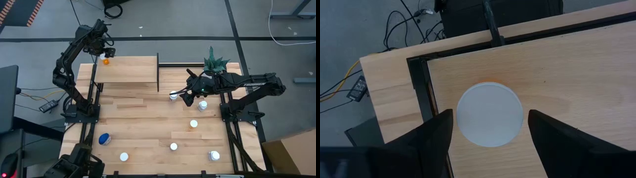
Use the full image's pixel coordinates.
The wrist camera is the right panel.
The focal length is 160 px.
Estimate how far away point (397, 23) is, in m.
1.134
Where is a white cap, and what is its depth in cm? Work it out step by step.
Location: (490, 106)
Edge pixels: (456, 114), (523, 114)
Span in pixels = 523 − 456 = 67 px
True span ≈ 4.1 cm
Depth = focal length × true span ÷ span in pixels = 160 × 4.1 ÷ 67 = 9.8 cm
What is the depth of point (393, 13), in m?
1.127
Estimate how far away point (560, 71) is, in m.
0.160
